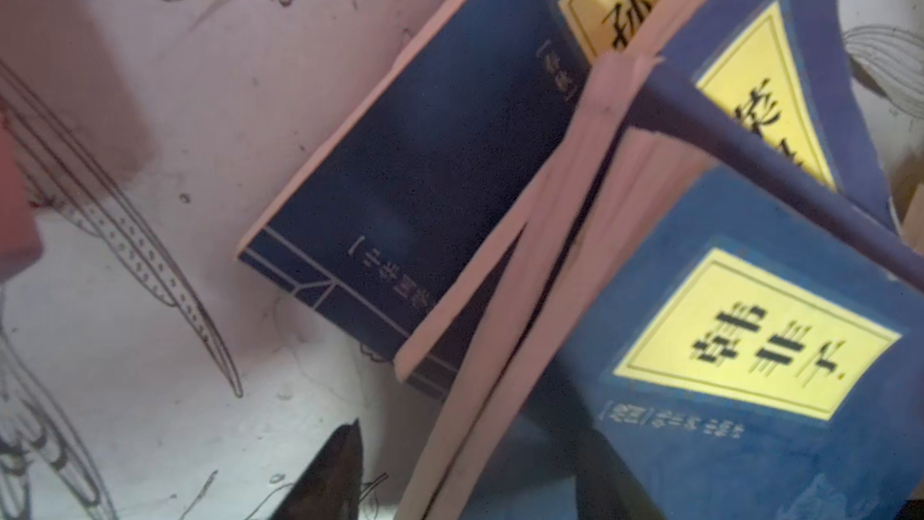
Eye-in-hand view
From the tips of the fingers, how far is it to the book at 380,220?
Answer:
about 2.0in
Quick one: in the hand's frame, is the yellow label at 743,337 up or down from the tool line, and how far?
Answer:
up: 0.7in
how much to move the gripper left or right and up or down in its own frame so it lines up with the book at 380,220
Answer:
left: 0.7in and up: 1.5in
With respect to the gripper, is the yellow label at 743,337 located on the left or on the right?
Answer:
right
